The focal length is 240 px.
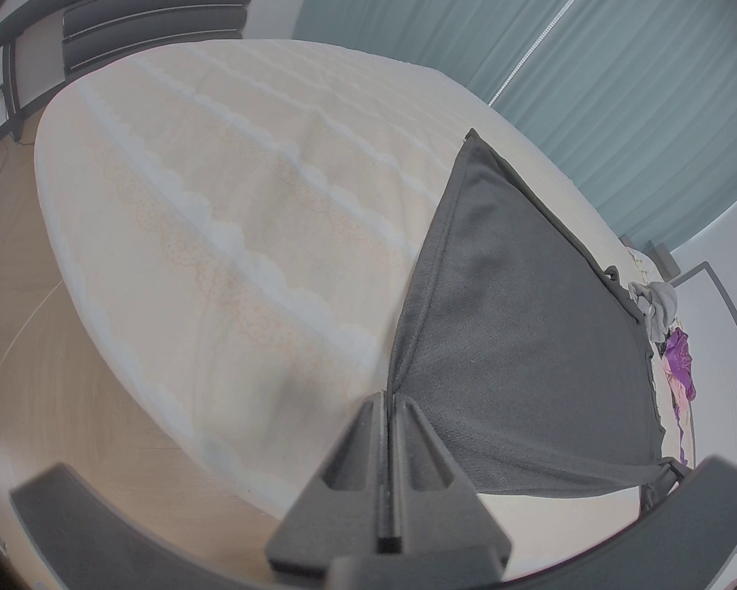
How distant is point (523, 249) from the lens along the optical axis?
210mm

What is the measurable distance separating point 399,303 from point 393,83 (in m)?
0.480

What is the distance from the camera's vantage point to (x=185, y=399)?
0.263 ft

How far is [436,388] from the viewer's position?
11.1cm

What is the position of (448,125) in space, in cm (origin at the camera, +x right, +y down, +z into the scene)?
(13.6, -29.5, 33.6)

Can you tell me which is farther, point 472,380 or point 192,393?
point 472,380

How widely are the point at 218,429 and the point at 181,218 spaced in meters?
0.103

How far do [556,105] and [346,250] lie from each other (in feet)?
5.453

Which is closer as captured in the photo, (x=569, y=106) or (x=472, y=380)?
(x=472, y=380)

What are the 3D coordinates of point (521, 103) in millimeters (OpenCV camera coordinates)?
(879, -1117, 948)

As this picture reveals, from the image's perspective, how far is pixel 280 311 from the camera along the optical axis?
10.7 cm

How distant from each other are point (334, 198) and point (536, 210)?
30.7 centimetres

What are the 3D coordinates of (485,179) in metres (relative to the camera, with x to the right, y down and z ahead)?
(0.148, -0.147, 0.256)

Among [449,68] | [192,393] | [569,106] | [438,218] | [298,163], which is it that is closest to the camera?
[192,393]

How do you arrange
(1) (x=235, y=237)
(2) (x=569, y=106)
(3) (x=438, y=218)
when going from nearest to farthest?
(1) (x=235, y=237) → (3) (x=438, y=218) → (2) (x=569, y=106)

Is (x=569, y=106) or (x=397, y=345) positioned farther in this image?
(x=569, y=106)

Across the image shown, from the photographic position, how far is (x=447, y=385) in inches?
4.50

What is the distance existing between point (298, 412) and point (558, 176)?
1.078 meters

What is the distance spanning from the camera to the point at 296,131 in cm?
16.6

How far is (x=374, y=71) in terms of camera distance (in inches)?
14.49

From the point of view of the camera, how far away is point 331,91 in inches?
9.18

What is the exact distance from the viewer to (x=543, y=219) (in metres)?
0.280

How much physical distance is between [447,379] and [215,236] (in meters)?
0.140
